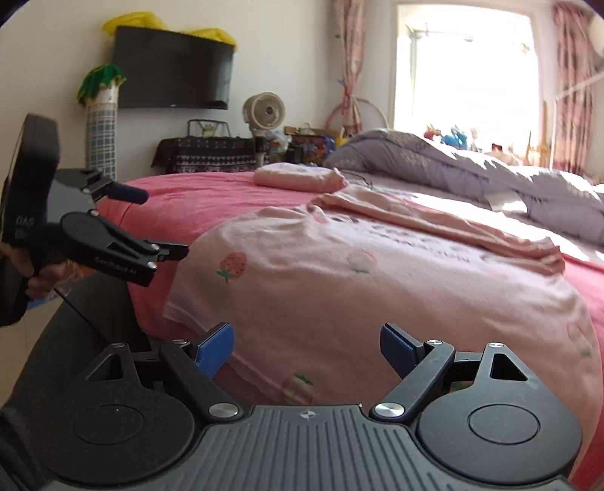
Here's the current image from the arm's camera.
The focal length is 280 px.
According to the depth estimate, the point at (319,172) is 71.0 cm from the camera.
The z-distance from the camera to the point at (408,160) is 113.7 cm.
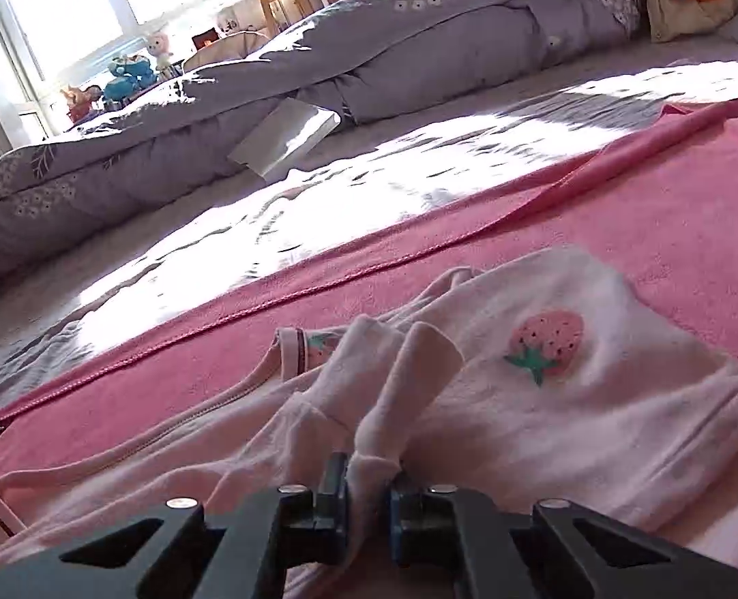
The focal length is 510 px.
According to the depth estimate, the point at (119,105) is 242.6 cm from the camera.
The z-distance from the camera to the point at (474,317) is 19.5 cm.
